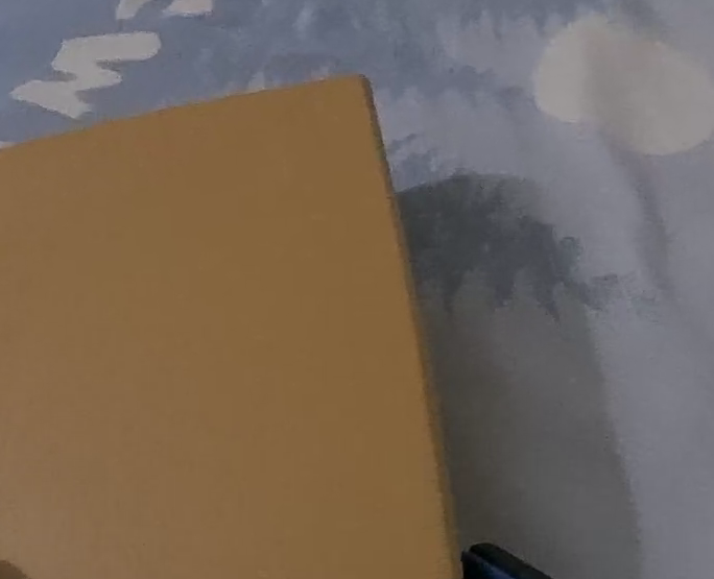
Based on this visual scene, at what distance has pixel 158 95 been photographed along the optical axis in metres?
0.321

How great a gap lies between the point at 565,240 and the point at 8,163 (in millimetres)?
166

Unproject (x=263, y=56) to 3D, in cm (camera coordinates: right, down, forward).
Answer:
(-3.8, -10.2, 33.2)

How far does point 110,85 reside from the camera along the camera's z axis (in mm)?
334

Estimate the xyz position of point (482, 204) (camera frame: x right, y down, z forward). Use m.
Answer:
(0.041, -0.028, 0.253)

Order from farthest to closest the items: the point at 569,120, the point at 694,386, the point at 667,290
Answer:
the point at 569,120 → the point at 667,290 → the point at 694,386

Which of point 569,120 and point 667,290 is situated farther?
point 569,120

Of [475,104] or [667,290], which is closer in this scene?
[667,290]

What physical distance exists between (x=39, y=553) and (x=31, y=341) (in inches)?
1.99

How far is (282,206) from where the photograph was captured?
174 millimetres

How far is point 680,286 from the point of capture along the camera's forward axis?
0.223 meters

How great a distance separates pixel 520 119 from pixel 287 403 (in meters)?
0.180

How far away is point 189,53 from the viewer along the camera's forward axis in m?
0.343

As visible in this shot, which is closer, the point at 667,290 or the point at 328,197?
the point at 328,197

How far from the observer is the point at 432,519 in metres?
0.122

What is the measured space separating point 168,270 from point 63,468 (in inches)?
1.98

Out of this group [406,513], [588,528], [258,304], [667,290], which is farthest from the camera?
[667,290]

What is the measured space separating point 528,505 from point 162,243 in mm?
106

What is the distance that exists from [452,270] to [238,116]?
80 mm

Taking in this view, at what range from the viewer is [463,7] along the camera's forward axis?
34.1 cm

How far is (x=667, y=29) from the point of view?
0.314 m

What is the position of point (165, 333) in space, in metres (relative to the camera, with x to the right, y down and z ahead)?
(-0.038, 0.009, 0.153)

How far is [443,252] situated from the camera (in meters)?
0.241
